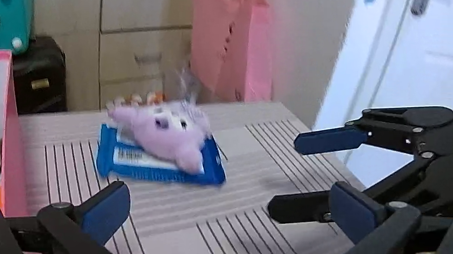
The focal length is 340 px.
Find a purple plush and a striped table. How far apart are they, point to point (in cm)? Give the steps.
Purple plush: pixel (167, 136), depth ~ 31.7 cm
Striped table: pixel (245, 235), depth ~ 29.3 cm
Offset in the image plane ~ 11.4 cm
Depth offset = 31.7 - 29.3 = 2.4 cm
Straight-line distance = sqrt(offset in the image plane**2 + depth offset**2) = sqrt(11.4**2 + 2.4**2) = 11.6 cm
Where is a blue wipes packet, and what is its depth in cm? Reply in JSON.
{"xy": [140, 163], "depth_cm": 31.6}
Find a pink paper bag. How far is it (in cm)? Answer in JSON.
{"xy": [233, 43], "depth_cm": 83.1}
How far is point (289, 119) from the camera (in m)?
0.491
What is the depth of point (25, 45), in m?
0.732
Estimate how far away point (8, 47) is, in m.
0.712
